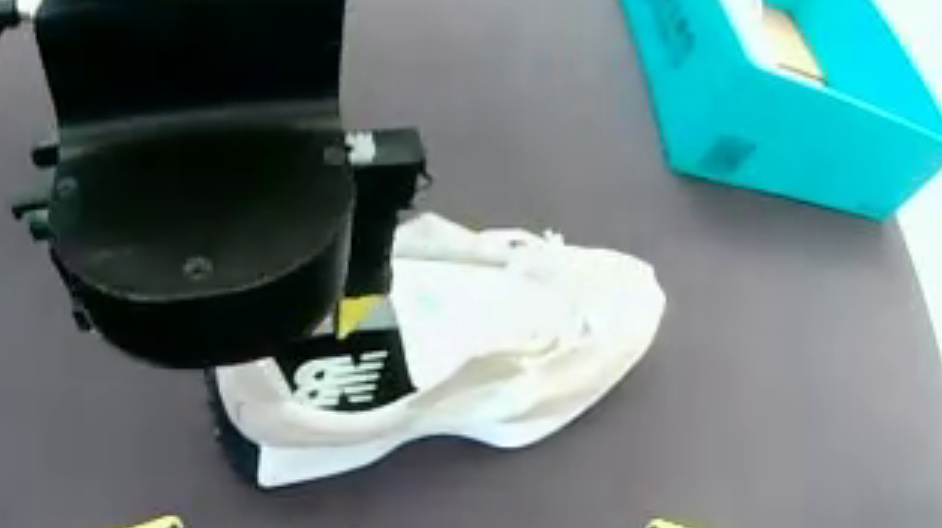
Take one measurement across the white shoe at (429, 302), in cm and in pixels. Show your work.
Real size: about 12.2 cm
Edges: (416, 218), (451, 432)
Apparent size = sqrt((451 - 416)^2 + (432 - 218)^2) = 217 px
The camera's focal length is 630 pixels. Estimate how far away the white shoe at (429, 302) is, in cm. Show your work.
Distance from the camera = focal length * real size / apparent size = 630 * 12.2 / 217 = 35.4 cm
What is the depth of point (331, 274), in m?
0.133
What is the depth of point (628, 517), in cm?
38.0
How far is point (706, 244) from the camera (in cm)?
49.5
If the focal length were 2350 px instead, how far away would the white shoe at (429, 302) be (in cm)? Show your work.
Distance from the camera = focal length * real size / apparent size = 2350 * 12.2 / 217 = 132.1 cm
